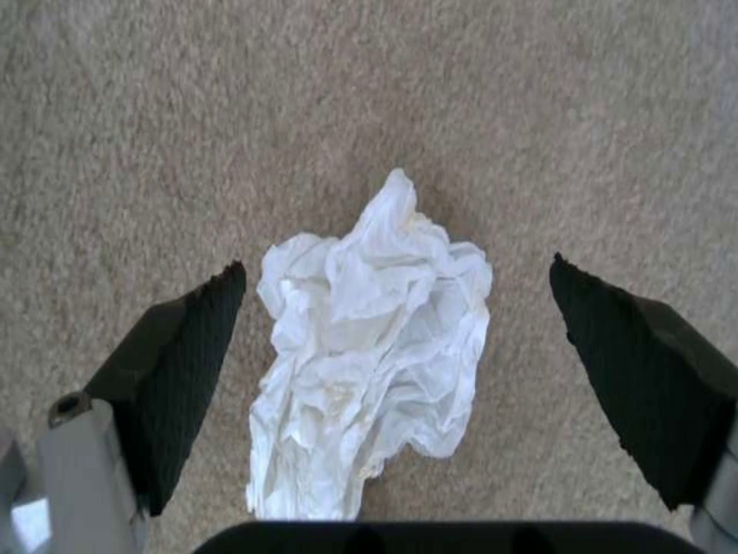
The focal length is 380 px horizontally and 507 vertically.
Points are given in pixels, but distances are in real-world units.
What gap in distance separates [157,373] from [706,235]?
0.206 meters

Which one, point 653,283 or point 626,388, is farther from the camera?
point 653,283

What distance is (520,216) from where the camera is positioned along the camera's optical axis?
15.1 centimetres

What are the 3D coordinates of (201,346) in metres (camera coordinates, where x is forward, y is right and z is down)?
(0.091, -0.041, 0.013)

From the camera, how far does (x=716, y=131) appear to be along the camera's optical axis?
0.158m

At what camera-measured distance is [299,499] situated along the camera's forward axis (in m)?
0.131

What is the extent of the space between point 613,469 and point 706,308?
6.6cm

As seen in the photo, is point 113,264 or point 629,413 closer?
point 629,413

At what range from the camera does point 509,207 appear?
0.150 metres

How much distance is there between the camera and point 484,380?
0.151 metres

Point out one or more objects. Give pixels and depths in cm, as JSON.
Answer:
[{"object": "tissue", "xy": [369, 345], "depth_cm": 12.8}]

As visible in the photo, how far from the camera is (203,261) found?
140 millimetres

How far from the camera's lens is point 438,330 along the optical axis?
5.22 inches

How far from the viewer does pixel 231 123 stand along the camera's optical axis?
14.0 cm

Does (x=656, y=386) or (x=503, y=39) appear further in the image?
(x=503, y=39)

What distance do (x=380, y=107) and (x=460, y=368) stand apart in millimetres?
79

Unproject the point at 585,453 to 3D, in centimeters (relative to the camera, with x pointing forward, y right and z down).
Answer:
(15.6, 9.1, 5.6)

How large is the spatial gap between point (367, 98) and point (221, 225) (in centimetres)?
6.6
